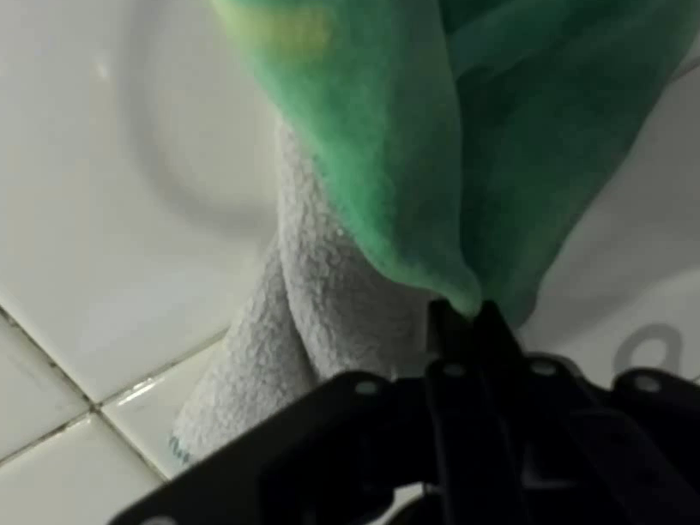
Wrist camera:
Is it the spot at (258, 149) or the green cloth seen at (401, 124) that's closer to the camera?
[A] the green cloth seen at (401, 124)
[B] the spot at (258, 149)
A

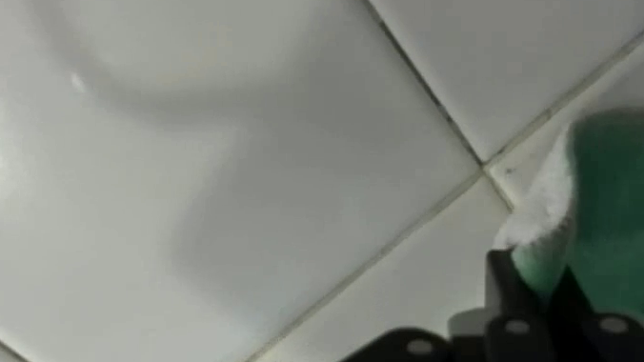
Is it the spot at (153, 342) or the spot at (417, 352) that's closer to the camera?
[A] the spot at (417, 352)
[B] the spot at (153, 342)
A

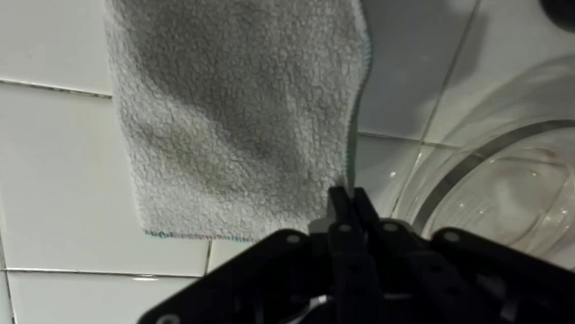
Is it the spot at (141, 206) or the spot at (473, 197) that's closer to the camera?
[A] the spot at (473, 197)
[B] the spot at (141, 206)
B

